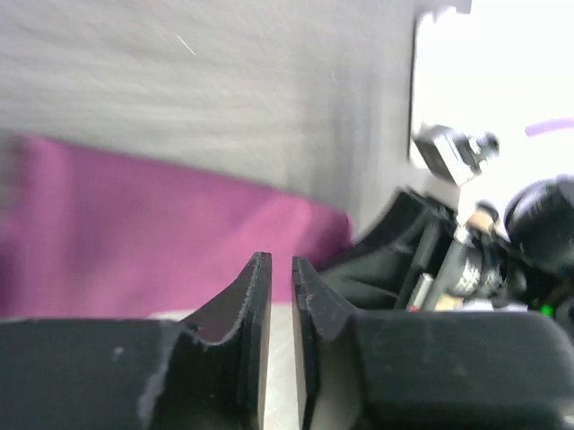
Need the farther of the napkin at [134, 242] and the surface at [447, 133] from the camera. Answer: surface at [447, 133]
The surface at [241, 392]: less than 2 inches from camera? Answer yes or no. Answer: No.
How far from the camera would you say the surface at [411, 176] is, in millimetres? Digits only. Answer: 490
